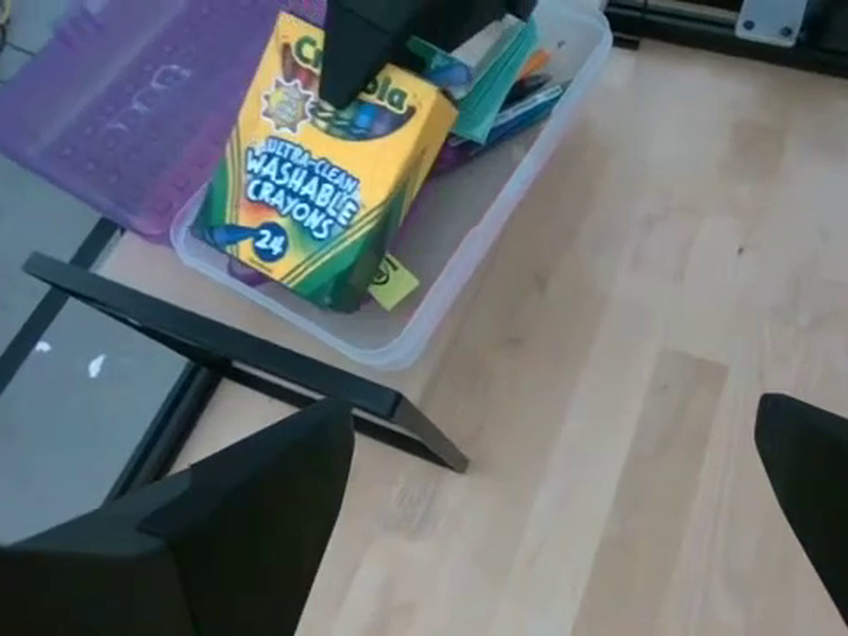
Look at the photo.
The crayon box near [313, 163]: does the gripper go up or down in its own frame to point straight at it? The gripper should go up.
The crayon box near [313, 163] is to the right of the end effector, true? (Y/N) N
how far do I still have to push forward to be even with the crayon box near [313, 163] I'd say 14.6 cm.
